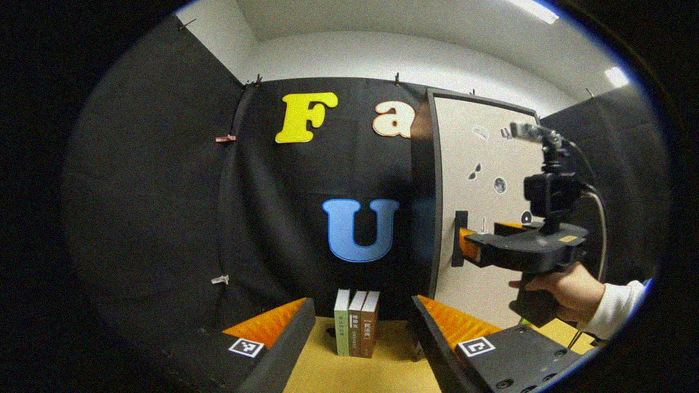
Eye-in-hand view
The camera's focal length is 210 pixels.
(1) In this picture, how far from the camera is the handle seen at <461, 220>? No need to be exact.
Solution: 410 mm
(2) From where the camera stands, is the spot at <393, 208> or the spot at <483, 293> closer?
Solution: The spot at <483, 293>
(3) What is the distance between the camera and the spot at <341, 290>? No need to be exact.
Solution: 659 mm
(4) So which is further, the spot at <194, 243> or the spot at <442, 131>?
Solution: The spot at <194, 243>
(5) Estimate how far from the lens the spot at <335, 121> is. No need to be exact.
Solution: 901 mm
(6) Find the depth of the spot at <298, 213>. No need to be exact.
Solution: 857 mm
